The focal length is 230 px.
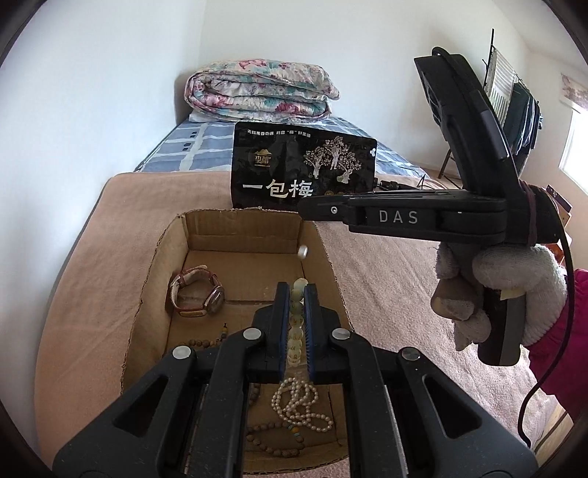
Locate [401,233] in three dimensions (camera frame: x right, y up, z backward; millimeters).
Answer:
(48, -1, -95)

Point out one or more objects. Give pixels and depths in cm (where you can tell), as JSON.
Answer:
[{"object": "wooden bead string", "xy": [273, 428]}, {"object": "open cardboard box", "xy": [242, 214], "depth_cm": 27.5}, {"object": "wristwatch", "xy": [198, 294], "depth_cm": 23.3}, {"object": "pearl necklace", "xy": [300, 408]}]

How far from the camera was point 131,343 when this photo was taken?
12.4cm

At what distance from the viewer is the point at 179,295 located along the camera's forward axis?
22.5 cm

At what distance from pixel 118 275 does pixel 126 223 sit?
114 millimetres

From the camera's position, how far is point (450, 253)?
113 millimetres

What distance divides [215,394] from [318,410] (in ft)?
0.533

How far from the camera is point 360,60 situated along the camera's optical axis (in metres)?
1.252

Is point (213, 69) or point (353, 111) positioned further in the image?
point (353, 111)

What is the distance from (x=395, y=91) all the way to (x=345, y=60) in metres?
0.504

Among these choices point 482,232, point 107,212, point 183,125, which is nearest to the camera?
point 482,232

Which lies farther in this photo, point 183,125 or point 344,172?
point 183,125

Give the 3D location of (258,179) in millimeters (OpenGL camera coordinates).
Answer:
(-55, 80, -336)

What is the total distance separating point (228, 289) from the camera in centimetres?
24.8

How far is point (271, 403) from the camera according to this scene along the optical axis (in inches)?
6.03

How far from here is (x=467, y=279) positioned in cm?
10.7

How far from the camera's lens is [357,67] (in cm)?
128.9

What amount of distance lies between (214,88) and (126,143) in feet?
1.867
